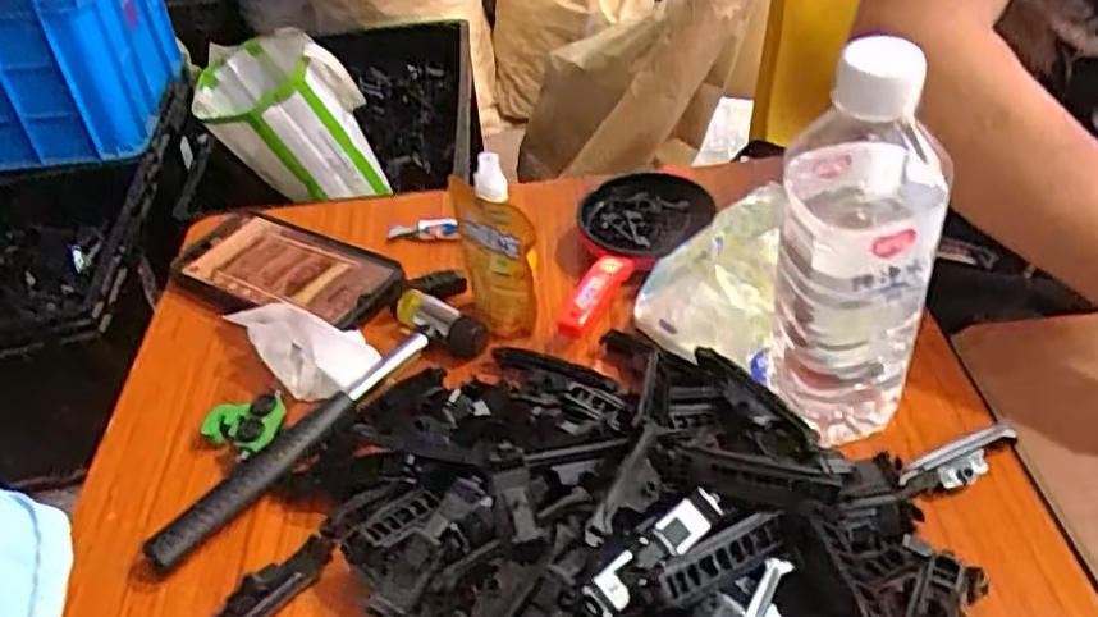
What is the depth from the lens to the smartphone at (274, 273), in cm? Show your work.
Edge pixels: (189, 245), (381, 309)
Actual span across the line of sight ≈ 13.8 cm
Apparent span = √((381 − 189)² + (309 − 245)²) = 202 px
Focal length ≈ 850 px
Depth = focal length × actual span ÷ apparent span = 850 × 13.8 ÷ 202 = 58.1 cm
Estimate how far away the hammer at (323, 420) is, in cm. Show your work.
Edge pixels: (142, 551), (473, 316)
Actual span across the line of sight ≈ 23.2 cm
Apparent span = √((473 − 142)² + (551 − 316)²) = 406 px
Depth = focal length × actual span ÷ apparent span = 850 × 23.2 ÷ 406 = 48.6 cm
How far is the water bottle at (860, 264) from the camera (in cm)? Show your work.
Edge pixels: (878, 34), (847, 444)
Actual span across the line of sight ≈ 19.0 cm
Apparent span = √((878 − 847)² + (444 − 34)²) = 411 px
Depth = focal length × actual span ÷ apparent span = 850 × 19.0 ÷ 411 = 39.3 cm
